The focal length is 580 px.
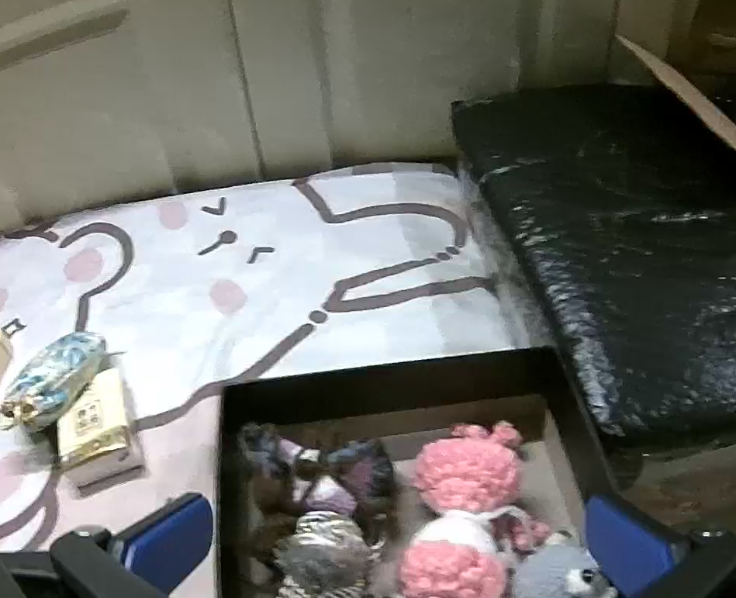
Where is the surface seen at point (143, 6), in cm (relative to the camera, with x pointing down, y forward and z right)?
(-25.2, 42.1, -19.3)

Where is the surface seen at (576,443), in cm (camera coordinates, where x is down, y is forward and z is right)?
(7.9, 29.8, 11.5)

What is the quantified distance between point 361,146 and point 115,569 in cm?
52.5

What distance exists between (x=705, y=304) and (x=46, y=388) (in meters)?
0.436

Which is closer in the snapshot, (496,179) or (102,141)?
(496,179)

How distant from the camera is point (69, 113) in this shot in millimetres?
481

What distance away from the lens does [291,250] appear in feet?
1.629

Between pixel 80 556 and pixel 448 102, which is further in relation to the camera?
pixel 448 102

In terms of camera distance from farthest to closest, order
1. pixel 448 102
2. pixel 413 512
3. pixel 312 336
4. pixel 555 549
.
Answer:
pixel 448 102 > pixel 312 336 > pixel 413 512 > pixel 555 549

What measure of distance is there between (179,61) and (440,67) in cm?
23.5

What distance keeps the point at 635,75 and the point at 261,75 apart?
0.367 metres

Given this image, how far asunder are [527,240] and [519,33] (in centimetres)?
23.3

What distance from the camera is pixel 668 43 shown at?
487 millimetres

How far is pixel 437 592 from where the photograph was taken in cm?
24.1

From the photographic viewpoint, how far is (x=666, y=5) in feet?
1.495

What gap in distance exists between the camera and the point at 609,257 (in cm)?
35.2

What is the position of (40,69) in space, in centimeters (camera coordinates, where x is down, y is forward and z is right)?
(-21.7, 44.1, -30.2)

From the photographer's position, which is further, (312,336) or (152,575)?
(312,336)

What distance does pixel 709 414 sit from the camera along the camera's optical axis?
10.87 inches

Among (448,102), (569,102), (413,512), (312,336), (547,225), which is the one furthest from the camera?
(448,102)

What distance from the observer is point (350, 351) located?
41.3 cm

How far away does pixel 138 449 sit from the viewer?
35.5 cm

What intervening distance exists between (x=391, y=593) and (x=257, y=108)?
42.6 cm
